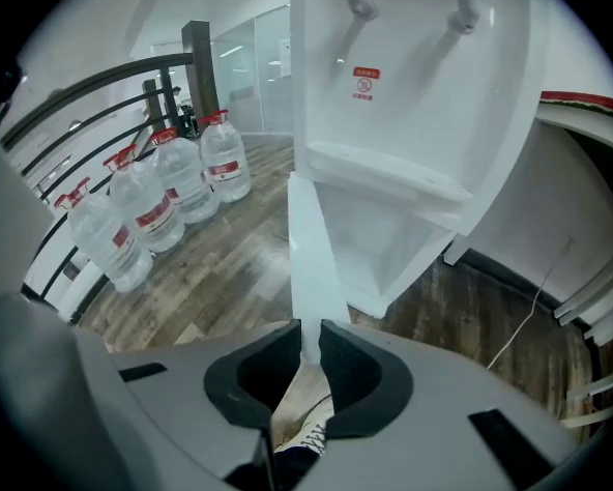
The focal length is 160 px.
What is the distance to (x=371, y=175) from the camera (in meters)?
0.163

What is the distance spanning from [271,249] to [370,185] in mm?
553

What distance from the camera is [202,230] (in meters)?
0.772

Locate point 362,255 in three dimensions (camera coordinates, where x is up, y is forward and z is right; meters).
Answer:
(-0.035, 0.534, 0.201)

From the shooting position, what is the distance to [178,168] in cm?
60.4

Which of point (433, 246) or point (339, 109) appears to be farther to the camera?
point (433, 246)

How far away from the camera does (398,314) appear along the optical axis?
1.498ft

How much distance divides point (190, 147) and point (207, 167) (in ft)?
0.559

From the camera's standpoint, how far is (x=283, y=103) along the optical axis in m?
2.150

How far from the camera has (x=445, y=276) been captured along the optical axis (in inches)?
21.14

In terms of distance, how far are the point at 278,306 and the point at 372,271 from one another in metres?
0.336

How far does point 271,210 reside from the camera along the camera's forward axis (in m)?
0.863

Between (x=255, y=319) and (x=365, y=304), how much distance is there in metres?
0.353

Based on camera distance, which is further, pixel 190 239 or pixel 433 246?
pixel 190 239

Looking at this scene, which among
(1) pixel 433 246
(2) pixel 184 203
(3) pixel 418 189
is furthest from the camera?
(2) pixel 184 203

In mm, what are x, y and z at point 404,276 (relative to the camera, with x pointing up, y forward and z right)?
(-70, 317, 223)

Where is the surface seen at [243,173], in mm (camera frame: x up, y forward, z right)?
(453, 895, -396)

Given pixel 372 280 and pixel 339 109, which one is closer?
pixel 339 109

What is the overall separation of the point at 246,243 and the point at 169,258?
426 mm

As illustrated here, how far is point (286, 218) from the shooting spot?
81.3 centimetres

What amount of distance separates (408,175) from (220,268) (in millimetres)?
685

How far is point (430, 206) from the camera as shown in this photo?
15.4 cm

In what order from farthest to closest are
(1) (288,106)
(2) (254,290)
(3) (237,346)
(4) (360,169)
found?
(1) (288,106) > (2) (254,290) > (4) (360,169) > (3) (237,346)
